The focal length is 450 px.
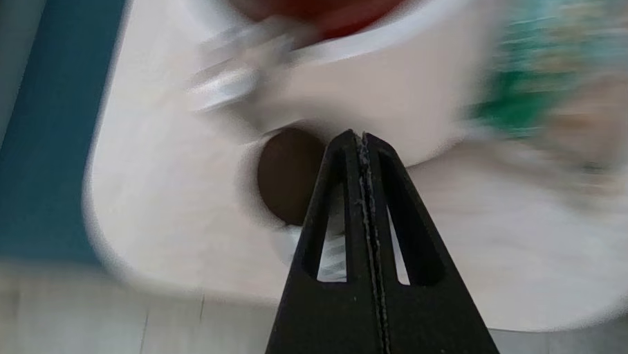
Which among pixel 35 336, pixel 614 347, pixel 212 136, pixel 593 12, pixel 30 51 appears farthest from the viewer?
pixel 35 336

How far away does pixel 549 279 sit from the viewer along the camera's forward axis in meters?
0.385

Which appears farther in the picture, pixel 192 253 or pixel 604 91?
pixel 192 253

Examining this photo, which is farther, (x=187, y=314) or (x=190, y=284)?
(x=187, y=314)

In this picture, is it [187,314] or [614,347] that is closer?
[614,347]

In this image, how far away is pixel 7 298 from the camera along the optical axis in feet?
5.001

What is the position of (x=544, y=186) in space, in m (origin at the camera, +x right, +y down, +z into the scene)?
(0.210, 0.009, 0.403)

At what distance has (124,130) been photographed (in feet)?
1.907

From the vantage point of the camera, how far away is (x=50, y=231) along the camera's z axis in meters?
0.966

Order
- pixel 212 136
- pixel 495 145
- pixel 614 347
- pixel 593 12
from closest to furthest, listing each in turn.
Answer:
pixel 593 12
pixel 495 145
pixel 212 136
pixel 614 347

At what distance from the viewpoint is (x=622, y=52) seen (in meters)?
0.342

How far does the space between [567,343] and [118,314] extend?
1.214 meters

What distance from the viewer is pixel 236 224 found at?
495 millimetres

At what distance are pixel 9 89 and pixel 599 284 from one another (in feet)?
4.211

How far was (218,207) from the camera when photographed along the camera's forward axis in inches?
20.01

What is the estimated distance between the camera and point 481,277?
1.319 ft

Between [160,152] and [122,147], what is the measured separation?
60mm

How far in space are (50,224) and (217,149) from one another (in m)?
0.650

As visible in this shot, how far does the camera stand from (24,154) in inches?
41.55

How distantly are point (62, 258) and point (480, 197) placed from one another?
2.848 ft

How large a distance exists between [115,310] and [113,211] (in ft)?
3.159

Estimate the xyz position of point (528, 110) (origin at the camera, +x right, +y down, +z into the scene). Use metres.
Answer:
(0.176, -0.055, 0.364)

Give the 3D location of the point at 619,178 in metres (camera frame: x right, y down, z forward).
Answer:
(0.255, 0.001, 0.368)
